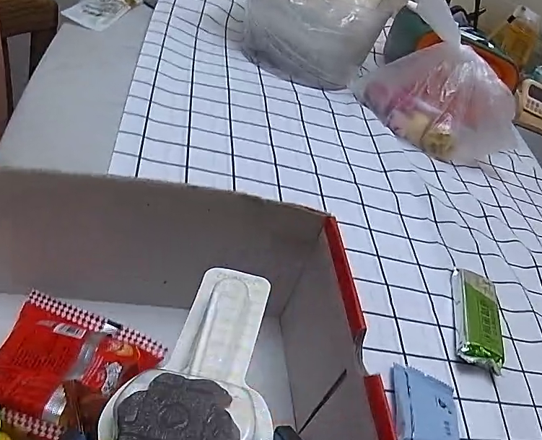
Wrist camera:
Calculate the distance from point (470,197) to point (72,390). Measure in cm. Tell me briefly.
Straight-line distance, point (470,197) to point (72,390): 56.8cm.

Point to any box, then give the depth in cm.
(112,221), 33.1cm

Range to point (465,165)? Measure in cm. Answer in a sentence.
In this image, the depth of point (465,165) is roughly 74.5cm.

